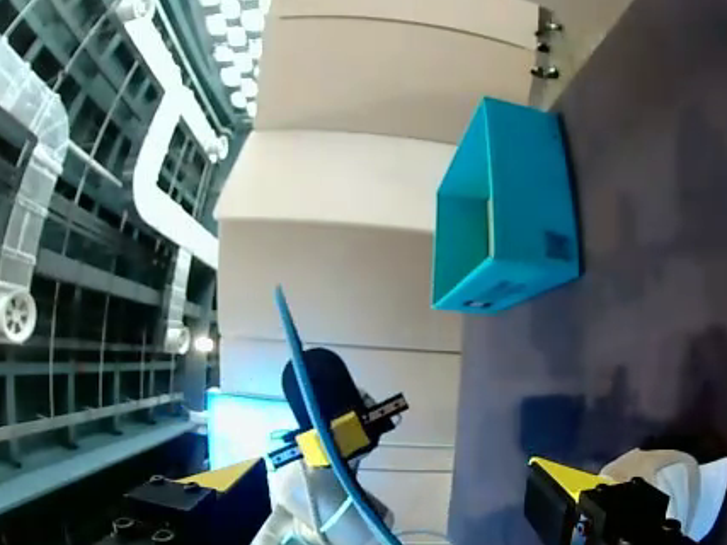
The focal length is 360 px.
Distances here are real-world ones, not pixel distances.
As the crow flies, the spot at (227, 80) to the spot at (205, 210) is 240 cm.
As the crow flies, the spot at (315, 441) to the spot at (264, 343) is 190 cm.
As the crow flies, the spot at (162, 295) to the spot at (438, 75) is 576 cm.
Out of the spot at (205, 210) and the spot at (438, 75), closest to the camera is the spot at (438, 75).
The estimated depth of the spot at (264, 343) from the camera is 202 cm.
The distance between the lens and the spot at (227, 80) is 526 cm.
